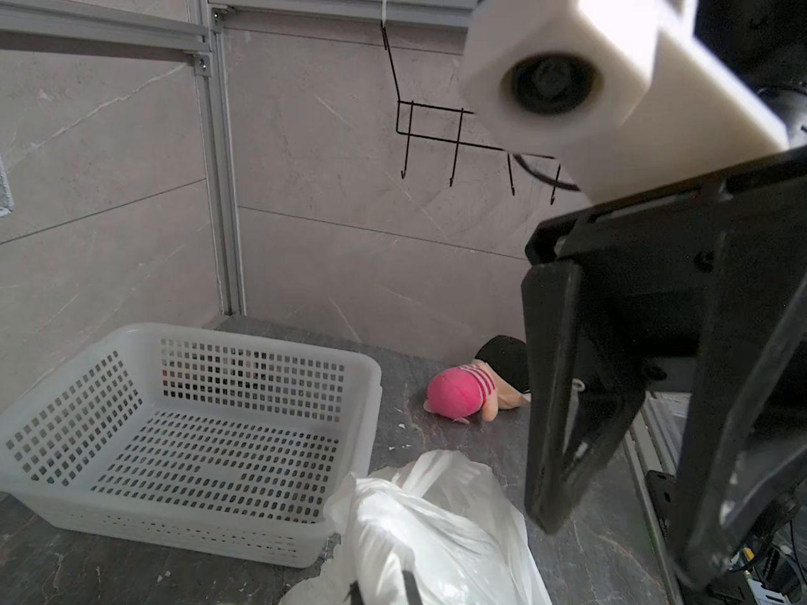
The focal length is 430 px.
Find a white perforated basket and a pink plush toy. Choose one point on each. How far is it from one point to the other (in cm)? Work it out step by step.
White perforated basket: pixel (175, 429), depth ≈ 56.2 cm
Pink plush toy: pixel (456, 392), depth ≈ 61.5 cm
Difference across the image ≈ 38.2 cm
Depth difference = 61.5 - 56.2 = 5.3 cm
Distance = sqrt(difference across the image^2 + depth difference^2) = sqrt(38.2^2 + 5.3^2) = 38.6 cm
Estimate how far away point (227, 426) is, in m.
0.57
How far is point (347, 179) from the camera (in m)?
0.72
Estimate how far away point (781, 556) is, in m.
0.48
